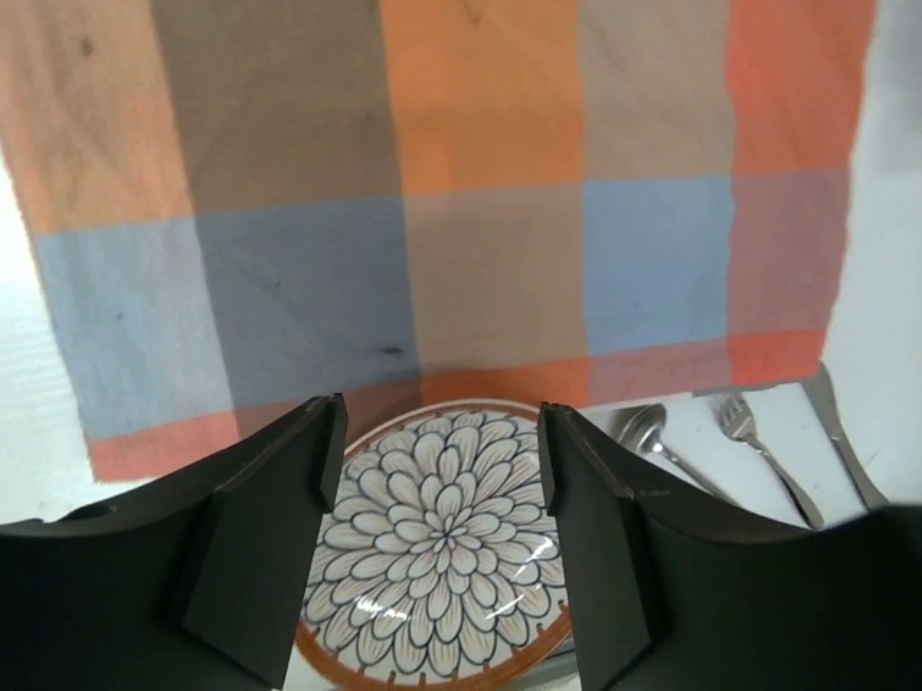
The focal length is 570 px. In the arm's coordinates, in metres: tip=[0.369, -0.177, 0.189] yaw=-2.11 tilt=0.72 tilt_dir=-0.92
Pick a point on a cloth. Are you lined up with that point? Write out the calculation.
Cloth: pixel (401, 205)
Going straight down, the gripper lands at: (354, 313)
Offset right in the picture ≈ 0.025 m
Offset up in the picture ≈ 0.057 m
Picture right, in the arm's axes = (cos(yaw), sin(yaw)) = (cos(-2.11), sin(-2.11)) = (-0.513, -0.858)
Picture up, in the arm's axes = (-sin(yaw), cos(yaw)) = (0.858, -0.513)
Move = offset right × picture right + offset up × picture up = 0.025 × (-0.513, -0.858) + 0.057 × (0.858, -0.513) = (0.036, -0.051) m
Target = tip + move = (0.369, -0.177) + (0.036, -0.051) = (0.405, -0.228) m
Length of the move = √(0.036² + (-0.051)²) = 0.062 m
Lined up (within 0.02 m)? 0.062 ≥ 0.02, so no
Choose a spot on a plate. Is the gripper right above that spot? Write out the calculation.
Plate: pixel (437, 589)
Going straight down, the gripper lands at: (354, 313)
Offset right in the picture ≈ 0.047 m
Offset up in the picture ≈ -0.185 m
Picture right, in the arm's axes = (cos(yaw), sin(yaw)) = (cos(-2.11), sin(-2.11)) = (-0.513, -0.858)
Picture up, in the arm's axes = (-sin(yaw), cos(yaw)) = (0.858, -0.513)
Move = offset right × picture right + offset up × picture up = 0.047 × (-0.513, -0.858) + (-0.185) × (0.858, -0.513) = (-0.183, 0.055) m
Target = tip + move = (0.369, -0.177) + (-0.183, 0.055) = (0.186, -0.122) m
Length of the move = √((-0.183)² + 0.055²) = 0.191 m
Lined up (within 0.02 m)? 0.191 ≥ 0.02, so no
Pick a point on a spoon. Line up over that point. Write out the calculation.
Spoon: pixel (641, 435)
Going straight down, the gripper lands at: (354, 313)
Offset right in the picture ≈ 0.192 m
Offset up in the picture ≈ -0.094 m
Picture right, in the arm's axes = (cos(yaw), sin(yaw)) = (cos(-2.11), sin(-2.11)) = (-0.513, -0.858)
Picture up, in the arm's axes = (-sin(yaw), cos(yaw)) = (0.858, -0.513)
Move = offset right × picture right + offset up × picture up = 0.192 × (-0.513, -0.858) + (-0.094) × (0.858, -0.513) = (-0.179, -0.117) m
Target = tip + move = (0.369, -0.177) + (-0.179, -0.117) = (0.190, -0.294) m
Length of the move = √((-0.179)² + (-0.117)²) = 0.214 m
Lined up to begin with (within 0.02 m)? 0.214 ≥ 0.02, so no
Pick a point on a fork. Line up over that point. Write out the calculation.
Fork: pixel (735, 416)
Going straight down, the gripper lands at: (354, 313)
Offset right in the picture ≈ 0.272 m
Offset up in the picture ≈ -0.089 m
Picture right, in the arm's axes = (cos(yaw), sin(yaw)) = (cos(-2.11), sin(-2.11)) = (-0.513, -0.858)
Picture up, in the arm's axes = (-sin(yaw), cos(yaw)) = (0.858, -0.513)
Move = offset right × picture right + offset up × picture up = 0.272 × (-0.513, -0.858) + (-0.089) × (0.858, -0.513) = (-0.216, -0.188) m
Target = tip + move = (0.369, -0.177) + (-0.216, -0.188) = (0.153, -0.365) m
Length of the move = √((-0.216)² + (-0.188)²) = 0.286 m
Lined up to begin with (within 0.02 m)? 0.286 ≥ 0.02, so no
